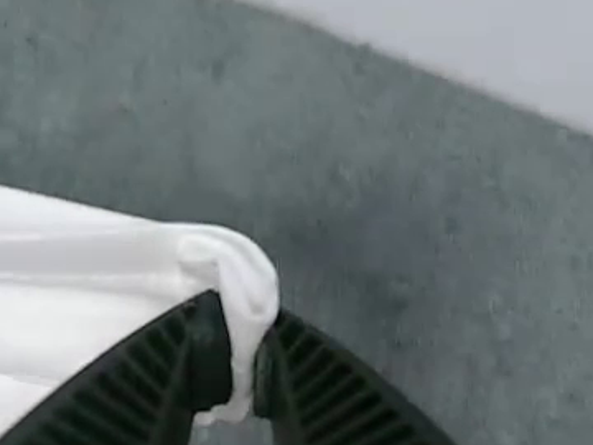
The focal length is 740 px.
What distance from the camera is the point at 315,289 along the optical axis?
0.372 metres

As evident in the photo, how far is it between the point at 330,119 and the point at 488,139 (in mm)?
105

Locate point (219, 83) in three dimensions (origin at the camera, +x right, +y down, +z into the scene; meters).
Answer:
(-0.041, -0.074, 0.392)

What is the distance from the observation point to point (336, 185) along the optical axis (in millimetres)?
398

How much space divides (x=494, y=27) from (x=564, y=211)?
12.2cm

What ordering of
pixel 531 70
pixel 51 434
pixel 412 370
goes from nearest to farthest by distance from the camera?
pixel 51 434
pixel 412 370
pixel 531 70

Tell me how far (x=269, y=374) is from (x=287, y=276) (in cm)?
24.8

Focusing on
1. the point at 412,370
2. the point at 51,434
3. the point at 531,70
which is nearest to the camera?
the point at 51,434

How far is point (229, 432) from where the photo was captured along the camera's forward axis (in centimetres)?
33.4

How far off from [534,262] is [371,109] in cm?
12.9

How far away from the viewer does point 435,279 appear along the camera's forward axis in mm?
402

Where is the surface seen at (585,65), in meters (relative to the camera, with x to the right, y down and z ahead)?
(0.167, -0.091, 0.427)

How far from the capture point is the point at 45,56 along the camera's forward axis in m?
0.360

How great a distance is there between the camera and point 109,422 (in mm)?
98

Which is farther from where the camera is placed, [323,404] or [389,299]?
[389,299]

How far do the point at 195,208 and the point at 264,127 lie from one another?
62 millimetres

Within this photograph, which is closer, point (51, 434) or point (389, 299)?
point (51, 434)

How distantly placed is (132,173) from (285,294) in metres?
0.095

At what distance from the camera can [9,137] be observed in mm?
340

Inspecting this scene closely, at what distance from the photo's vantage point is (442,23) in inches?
16.33

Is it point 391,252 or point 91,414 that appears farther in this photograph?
point 391,252

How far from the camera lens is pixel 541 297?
424 mm

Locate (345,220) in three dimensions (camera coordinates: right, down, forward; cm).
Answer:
(2.6, -0.1, 39.3)
